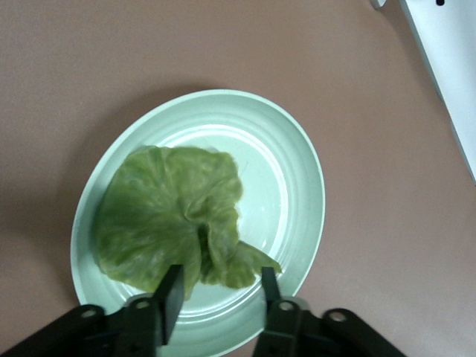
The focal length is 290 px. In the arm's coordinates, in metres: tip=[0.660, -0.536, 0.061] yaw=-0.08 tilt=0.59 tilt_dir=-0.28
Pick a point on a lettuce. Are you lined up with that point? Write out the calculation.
Lettuce: at (171, 222)
Going straight down, the gripper lands at: (188, 259)
Offset right in the picture ≈ -0.009 m
Offset up in the picture ≈ 0.027 m
Picture right, in the arm's axes = (cos(yaw), sin(yaw)) = (cos(-0.08), sin(-0.08)) = (0.997, -0.080)
Picture up, in the arm's axes = (-sin(yaw), cos(yaw)) = (0.080, 0.997)
Move = offset right × picture right + offset up × picture up = -0.009 × (0.997, -0.080) + 0.027 × (0.080, 0.997) = (-0.007, 0.028) m
New position = tip + move = (0.660, -0.536) + (-0.007, 0.028) = (0.653, -0.508) m
Distance to move = √((-0.007)² + 0.028²) = 0.029 m
Lined up (within 0.02 m)? 0.029 ≥ 0.02, so no
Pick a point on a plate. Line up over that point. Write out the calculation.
Plate: at (304, 171)
Going straight down, the gripper lands at: (188, 259)
Offset right in the picture ≈ 0.106 m
Offset up in the picture ≈ 0.052 m
Picture right, in the arm's axes = (cos(yaw), sin(yaw)) = (cos(-0.08), sin(-0.08)) = (0.997, -0.080)
Picture up, in the arm's axes = (-sin(yaw), cos(yaw)) = (0.080, 0.997)
Move = offset right × picture right + offset up × picture up = 0.106 × (0.997, -0.080) + 0.052 × (0.080, 0.997) = (0.110, 0.043) m
New position = tip + move = (0.660, -0.536) + (0.110, 0.043) = (0.770, -0.493) m
Distance to move = √(0.110² + 0.043²) = 0.118 m
Lined up to begin with (within 0.02 m)? 0.118 ≥ 0.02, so no
